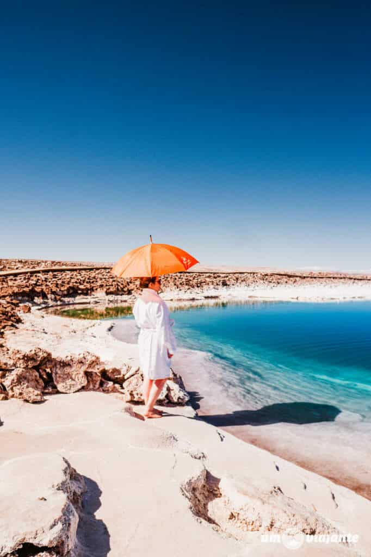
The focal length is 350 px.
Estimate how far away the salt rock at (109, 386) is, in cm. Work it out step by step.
Opposite edges: (100, 386), (118, 389)
Physical size ≈ 30.9 cm
Size in the image = √((118 − 100)² + (389 − 386)²) = 18 px
Distance = focal length × physical size / size in the image = 350 × 30.9 / 18 = 600.8 cm
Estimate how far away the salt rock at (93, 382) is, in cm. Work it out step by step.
Opposite edges: (92, 371), (92, 390)
Physical size ≈ 31.9 cm
Size in the image = 390 − 371 = 19 px
Distance = focal length × physical size / size in the image = 350 × 31.9 / 19 = 587.6 cm
